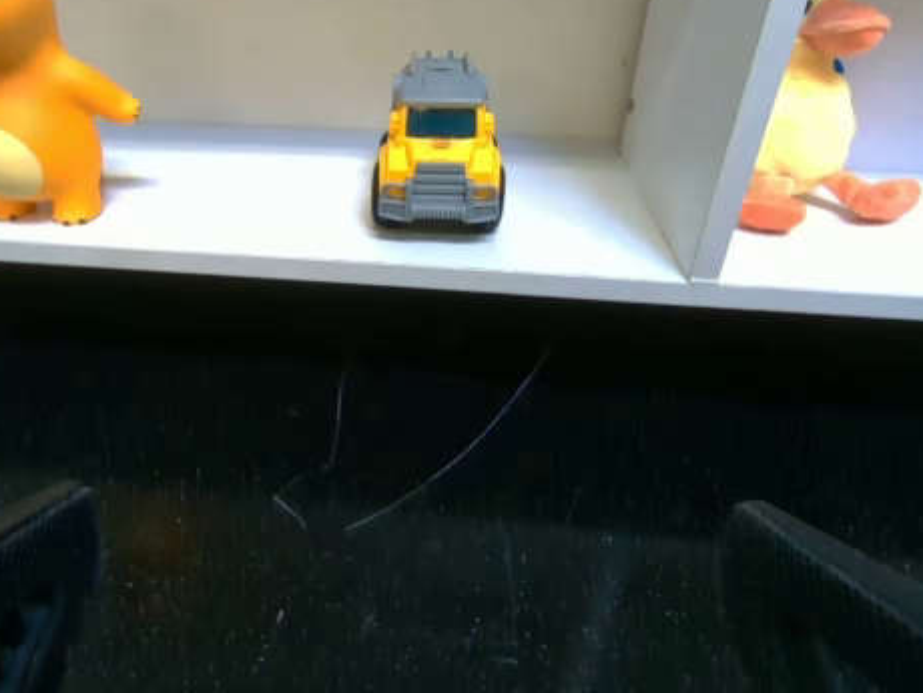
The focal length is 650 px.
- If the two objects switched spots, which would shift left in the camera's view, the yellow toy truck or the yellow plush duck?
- The yellow plush duck.
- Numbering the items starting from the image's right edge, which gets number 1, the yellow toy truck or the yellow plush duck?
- The yellow plush duck.
